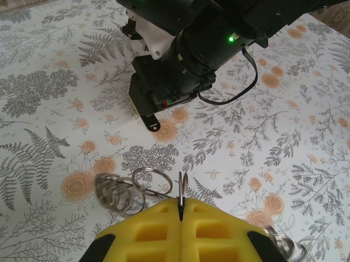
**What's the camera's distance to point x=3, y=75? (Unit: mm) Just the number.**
345

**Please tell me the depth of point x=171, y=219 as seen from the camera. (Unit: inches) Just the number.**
3

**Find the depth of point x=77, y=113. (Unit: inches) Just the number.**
13

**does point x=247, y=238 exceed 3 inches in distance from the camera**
No.

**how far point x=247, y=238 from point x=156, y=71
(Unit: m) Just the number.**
0.22

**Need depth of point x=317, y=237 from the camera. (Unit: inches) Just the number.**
12

